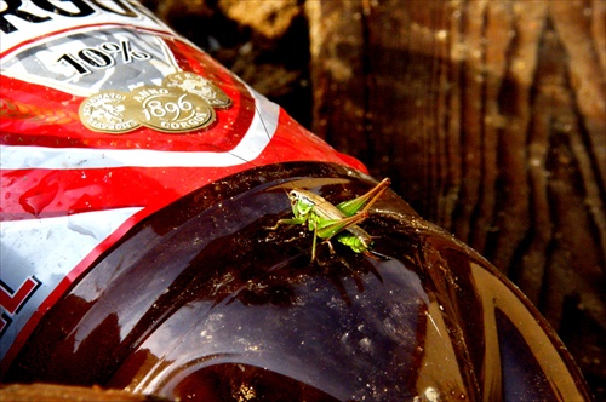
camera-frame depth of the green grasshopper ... 216 millimetres
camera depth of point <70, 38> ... 256 millimetres
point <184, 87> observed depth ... 252 millimetres
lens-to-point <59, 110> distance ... 243 millimetres
